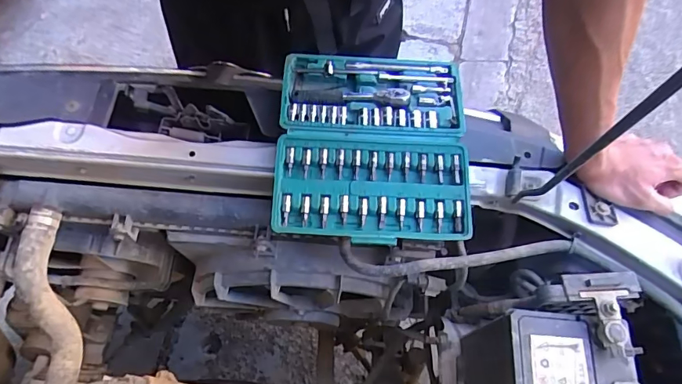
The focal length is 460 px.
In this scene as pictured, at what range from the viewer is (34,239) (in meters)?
0.541

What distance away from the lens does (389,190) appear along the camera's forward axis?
1.799 feet

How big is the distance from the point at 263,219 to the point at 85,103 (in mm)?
282

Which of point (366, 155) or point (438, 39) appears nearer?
point (366, 155)

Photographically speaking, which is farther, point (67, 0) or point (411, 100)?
point (67, 0)

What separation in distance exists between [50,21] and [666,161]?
2.300 m

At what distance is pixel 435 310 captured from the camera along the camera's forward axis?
2.623ft

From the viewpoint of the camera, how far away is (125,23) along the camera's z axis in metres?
1.957

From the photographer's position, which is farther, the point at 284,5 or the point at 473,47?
the point at 473,47

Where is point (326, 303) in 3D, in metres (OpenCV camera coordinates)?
(-0.021, 0.162, 0.668)

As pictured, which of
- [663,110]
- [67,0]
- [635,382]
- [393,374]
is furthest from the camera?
[67,0]

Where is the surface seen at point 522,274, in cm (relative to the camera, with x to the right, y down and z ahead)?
(23.2, 10.6, 58.7)

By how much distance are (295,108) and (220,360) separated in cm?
102.1

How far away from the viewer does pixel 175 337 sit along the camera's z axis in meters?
1.363

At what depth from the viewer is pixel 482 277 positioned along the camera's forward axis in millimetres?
760

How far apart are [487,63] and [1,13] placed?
2.098 meters

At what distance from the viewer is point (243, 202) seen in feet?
1.868

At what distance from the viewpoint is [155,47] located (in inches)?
73.23

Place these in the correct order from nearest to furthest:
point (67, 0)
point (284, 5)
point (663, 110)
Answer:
point (284, 5) → point (663, 110) → point (67, 0)

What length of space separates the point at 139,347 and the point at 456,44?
1.545m

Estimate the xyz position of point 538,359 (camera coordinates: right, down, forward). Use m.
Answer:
(0.196, 0.165, 0.454)

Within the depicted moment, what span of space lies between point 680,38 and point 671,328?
1.910 meters

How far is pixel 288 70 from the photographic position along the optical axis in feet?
1.989
